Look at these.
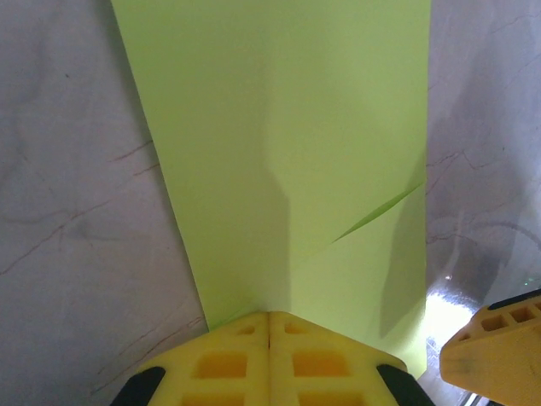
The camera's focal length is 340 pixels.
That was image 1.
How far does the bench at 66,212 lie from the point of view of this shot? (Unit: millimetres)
59

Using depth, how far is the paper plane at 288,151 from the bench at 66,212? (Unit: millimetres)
51

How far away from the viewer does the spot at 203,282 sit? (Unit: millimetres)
79

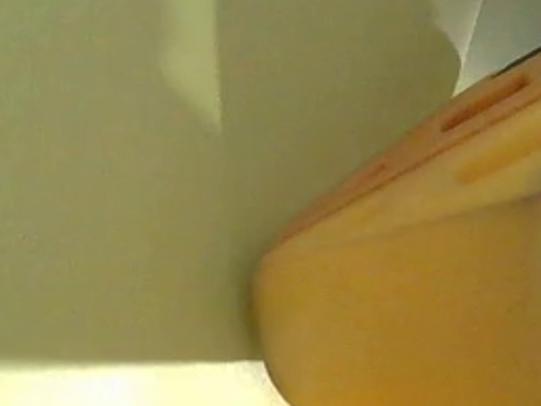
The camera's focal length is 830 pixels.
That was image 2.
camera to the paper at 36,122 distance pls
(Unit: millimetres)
65

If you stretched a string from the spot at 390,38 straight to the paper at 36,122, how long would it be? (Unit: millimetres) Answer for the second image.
40

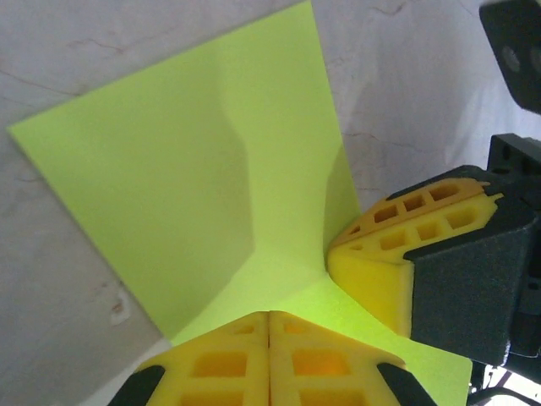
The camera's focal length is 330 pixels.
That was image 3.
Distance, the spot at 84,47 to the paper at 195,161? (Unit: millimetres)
37

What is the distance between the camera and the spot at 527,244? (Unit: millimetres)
97

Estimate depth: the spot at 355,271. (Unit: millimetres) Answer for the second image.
66

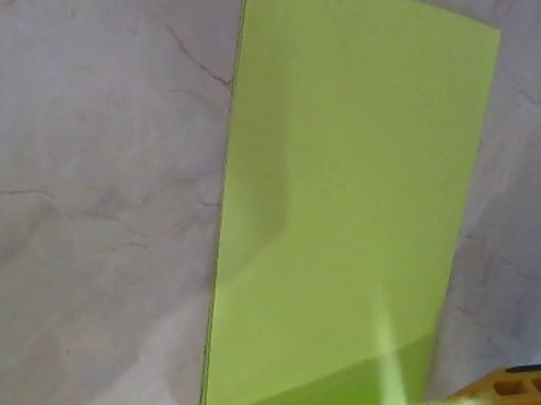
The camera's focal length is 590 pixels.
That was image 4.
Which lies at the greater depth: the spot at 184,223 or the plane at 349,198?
plane at 349,198

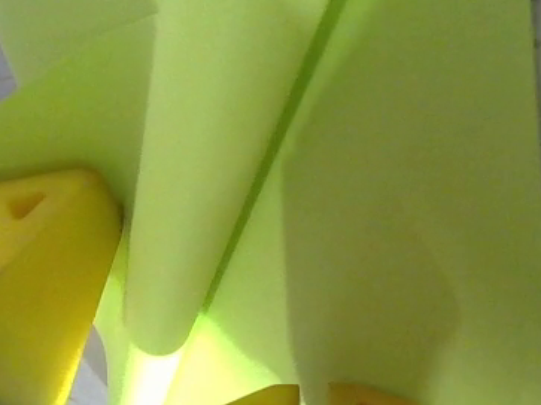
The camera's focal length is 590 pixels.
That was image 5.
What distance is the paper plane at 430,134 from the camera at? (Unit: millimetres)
62

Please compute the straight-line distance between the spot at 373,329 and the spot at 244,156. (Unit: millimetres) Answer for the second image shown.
22

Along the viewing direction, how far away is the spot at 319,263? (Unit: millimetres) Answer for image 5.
80

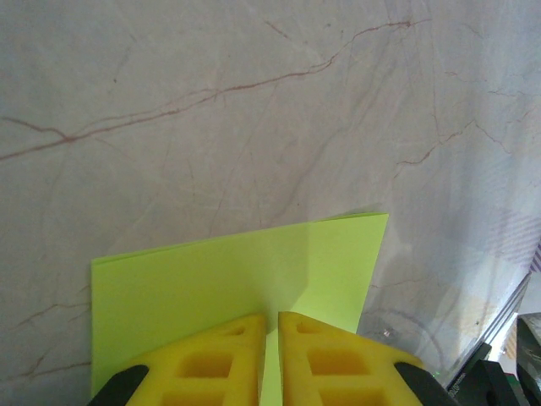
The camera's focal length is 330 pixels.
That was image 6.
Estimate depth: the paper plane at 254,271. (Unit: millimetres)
83

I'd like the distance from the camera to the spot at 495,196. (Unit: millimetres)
227

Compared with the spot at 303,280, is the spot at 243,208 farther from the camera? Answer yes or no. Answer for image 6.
no

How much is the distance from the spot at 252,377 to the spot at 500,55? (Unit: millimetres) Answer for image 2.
51

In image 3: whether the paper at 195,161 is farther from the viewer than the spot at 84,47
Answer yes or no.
yes

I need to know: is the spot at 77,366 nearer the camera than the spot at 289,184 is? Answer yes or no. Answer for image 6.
yes

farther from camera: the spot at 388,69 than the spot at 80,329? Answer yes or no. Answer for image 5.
no

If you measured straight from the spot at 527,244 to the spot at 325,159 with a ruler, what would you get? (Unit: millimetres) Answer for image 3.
70

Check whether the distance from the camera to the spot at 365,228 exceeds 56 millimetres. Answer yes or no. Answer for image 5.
yes

